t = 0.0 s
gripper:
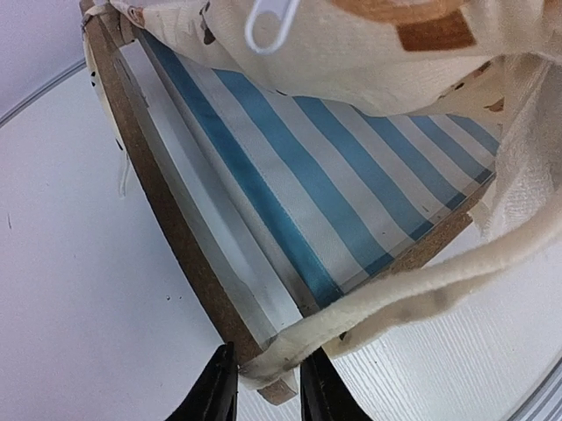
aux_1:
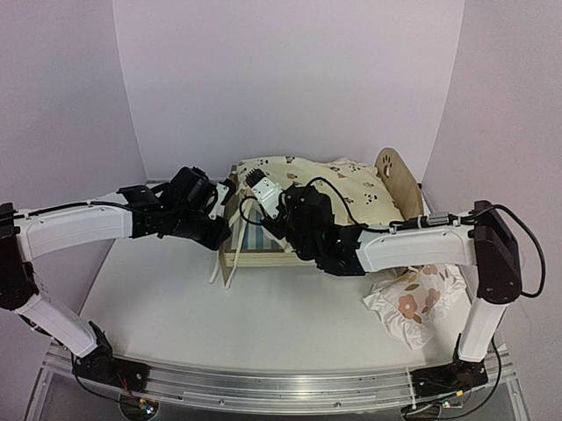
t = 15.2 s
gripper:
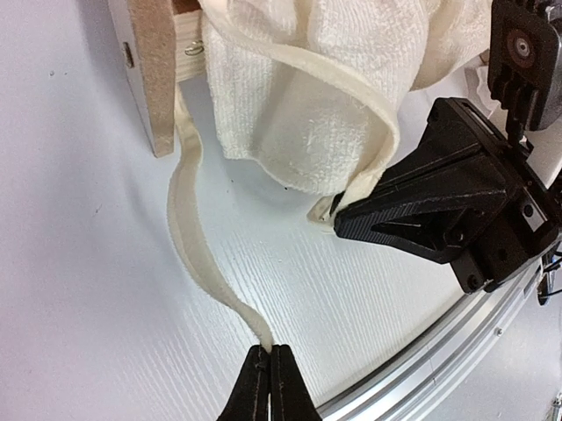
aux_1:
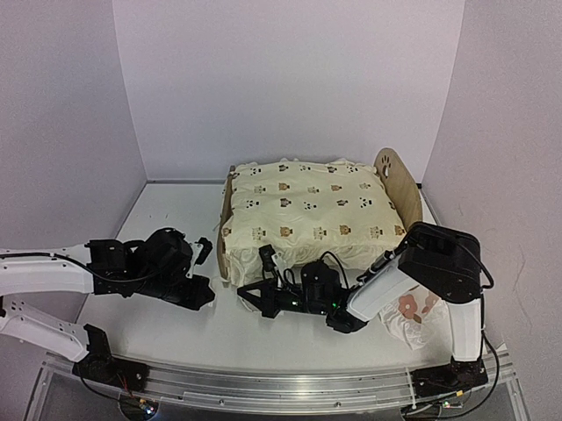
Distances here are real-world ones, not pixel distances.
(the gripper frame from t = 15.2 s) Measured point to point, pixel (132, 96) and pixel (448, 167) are 20.6 centimeters apart.
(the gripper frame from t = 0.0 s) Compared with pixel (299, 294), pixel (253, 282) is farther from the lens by 10.0 centimeters.
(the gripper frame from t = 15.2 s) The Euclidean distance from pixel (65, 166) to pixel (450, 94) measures 40.4 centimeters.
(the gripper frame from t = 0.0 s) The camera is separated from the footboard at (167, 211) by 13.7 centimeters.
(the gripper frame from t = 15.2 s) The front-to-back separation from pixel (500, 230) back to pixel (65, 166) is 5.6 centimeters.
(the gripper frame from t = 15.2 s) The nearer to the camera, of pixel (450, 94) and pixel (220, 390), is pixel (220, 390).
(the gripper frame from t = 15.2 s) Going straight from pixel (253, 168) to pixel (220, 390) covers 16.7 centimeters.
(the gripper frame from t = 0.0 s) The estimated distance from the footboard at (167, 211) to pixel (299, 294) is 8.9 centimeters.
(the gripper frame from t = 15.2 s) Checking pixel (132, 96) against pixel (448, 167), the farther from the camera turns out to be pixel (132, 96).
